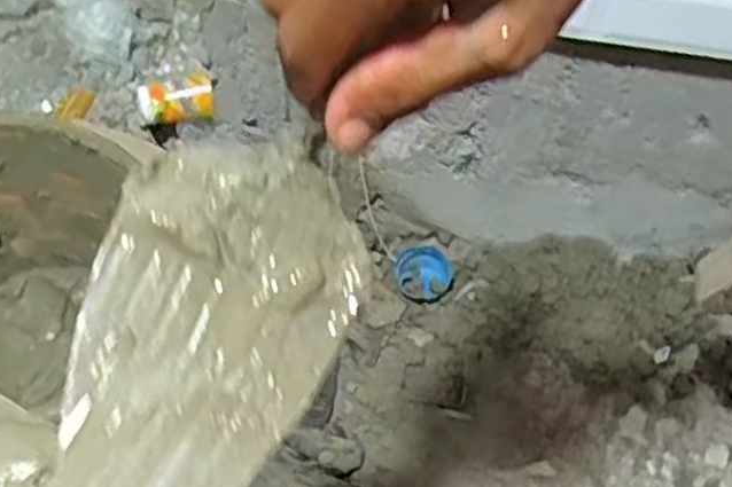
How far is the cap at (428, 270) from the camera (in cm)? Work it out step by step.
Opposite edges: (393, 274), (455, 274)
True size ≈ 6.5 cm
Size in the image = 455 − 393 = 62 px
Focal length ≈ 870 px
Distance = focal length × true size / size in the image = 870 × 6.5 / 62 = 91.2 cm
